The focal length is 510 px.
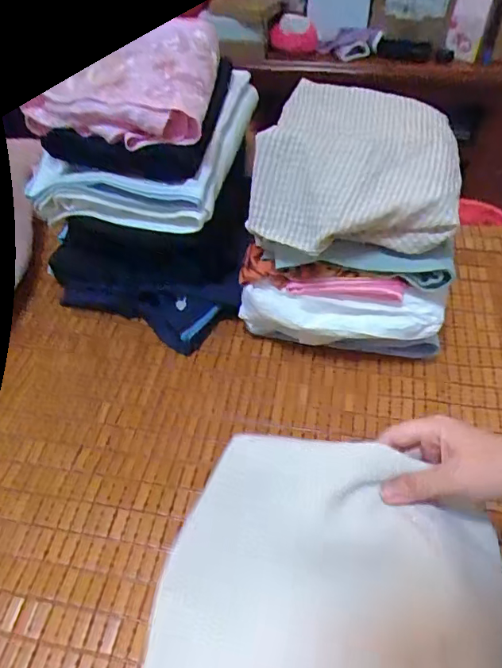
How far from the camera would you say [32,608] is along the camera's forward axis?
1.553 feet

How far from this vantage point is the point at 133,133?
55.3cm

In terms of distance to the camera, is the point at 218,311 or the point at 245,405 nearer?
the point at 245,405

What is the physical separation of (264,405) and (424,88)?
3.301ft

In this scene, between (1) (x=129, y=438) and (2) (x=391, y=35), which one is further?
(2) (x=391, y=35)

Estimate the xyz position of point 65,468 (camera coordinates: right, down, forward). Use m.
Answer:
(-0.207, 0.150, 0.566)

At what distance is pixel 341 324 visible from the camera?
1.930 ft

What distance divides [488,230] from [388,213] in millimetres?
408

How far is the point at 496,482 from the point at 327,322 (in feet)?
0.901

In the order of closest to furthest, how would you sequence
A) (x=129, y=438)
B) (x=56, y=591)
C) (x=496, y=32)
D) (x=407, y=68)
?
(x=56, y=591)
(x=129, y=438)
(x=407, y=68)
(x=496, y=32)

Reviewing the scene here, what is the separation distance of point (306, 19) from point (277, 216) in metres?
0.690

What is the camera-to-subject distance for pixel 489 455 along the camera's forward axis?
1.185 ft

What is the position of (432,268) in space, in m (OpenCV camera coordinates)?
(0.195, -0.070, 0.545)

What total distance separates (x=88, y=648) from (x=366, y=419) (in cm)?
35.9

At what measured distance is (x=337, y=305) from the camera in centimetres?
58.9

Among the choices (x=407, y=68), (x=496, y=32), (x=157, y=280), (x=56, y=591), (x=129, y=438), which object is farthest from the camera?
(x=496, y=32)

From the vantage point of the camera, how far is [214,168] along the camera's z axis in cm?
62.1

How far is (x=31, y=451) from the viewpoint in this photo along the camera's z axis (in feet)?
1.907

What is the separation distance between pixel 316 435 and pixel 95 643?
0.298 meters

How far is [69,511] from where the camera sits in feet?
1.738

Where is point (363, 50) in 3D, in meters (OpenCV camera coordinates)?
(0.239, -0.604, 1.080)

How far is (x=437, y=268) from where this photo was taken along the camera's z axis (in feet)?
1.784

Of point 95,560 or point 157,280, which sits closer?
point 95,560
